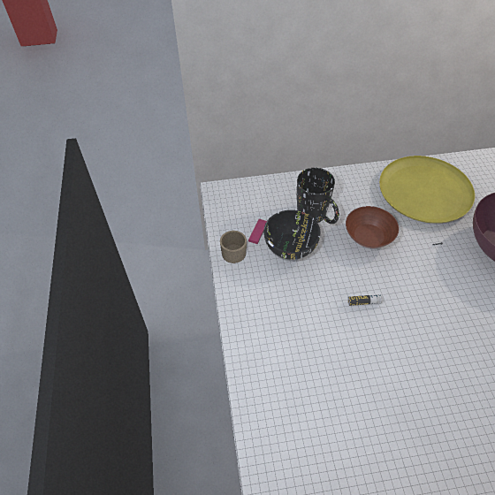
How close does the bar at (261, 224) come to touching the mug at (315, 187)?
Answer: Approximately 7.4 centimetres
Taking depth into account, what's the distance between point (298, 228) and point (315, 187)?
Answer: Approximately 11.0 centimetres
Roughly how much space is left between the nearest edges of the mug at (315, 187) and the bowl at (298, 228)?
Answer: Approximately 1.6 centimetres
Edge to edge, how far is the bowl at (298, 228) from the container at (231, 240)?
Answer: Approximately 3.8 centimetres
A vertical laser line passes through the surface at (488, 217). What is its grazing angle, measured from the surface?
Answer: Approximately 36 deg
